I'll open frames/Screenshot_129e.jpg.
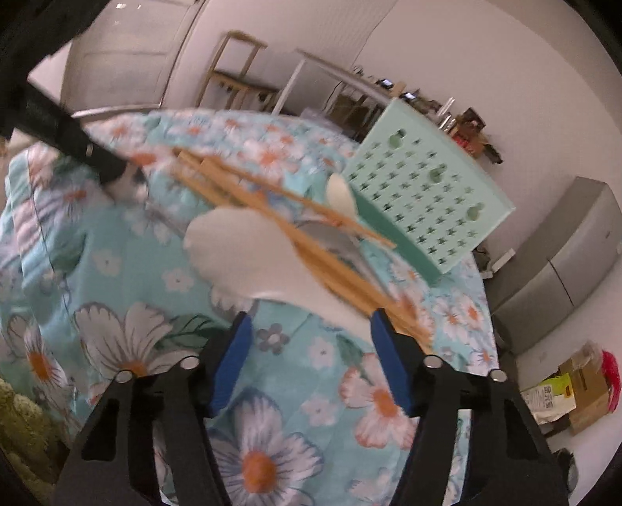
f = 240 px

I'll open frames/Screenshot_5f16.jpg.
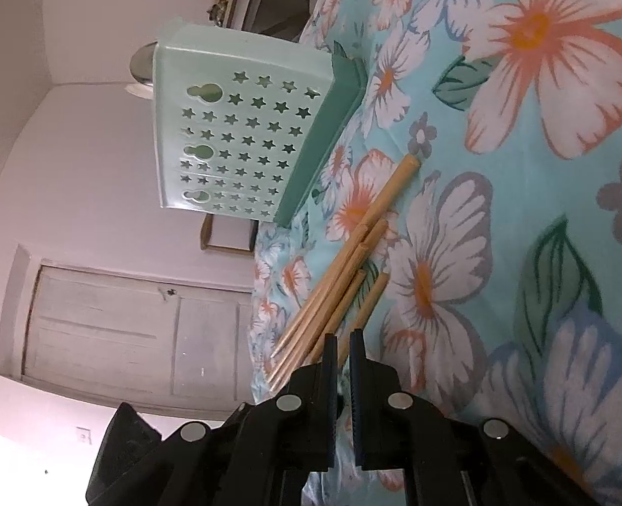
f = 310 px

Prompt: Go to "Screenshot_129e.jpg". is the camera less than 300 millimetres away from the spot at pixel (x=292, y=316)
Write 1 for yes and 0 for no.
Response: 1

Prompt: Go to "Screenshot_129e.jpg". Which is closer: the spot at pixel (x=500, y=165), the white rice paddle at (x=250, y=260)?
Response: The white rice paddle at (x=250, y=260)

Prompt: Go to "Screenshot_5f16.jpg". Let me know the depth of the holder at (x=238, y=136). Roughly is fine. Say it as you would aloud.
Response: Two hundred twenty-one millimetres

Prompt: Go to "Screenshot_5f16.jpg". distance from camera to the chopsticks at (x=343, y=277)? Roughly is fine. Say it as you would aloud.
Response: One hundred fifty millimetres

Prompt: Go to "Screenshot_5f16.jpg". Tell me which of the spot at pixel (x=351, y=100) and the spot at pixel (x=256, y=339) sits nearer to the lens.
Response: The spot at pixel (x=351, y=100)

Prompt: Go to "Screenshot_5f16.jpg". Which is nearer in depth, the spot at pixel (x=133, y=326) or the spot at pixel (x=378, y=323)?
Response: The spot at pixel (x=378, y=323)

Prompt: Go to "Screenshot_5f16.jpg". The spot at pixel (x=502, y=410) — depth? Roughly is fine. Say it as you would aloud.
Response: Fifty-nine millimetres

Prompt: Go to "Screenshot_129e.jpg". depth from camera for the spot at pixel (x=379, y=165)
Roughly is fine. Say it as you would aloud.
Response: Two hundred sixty-three millimetres

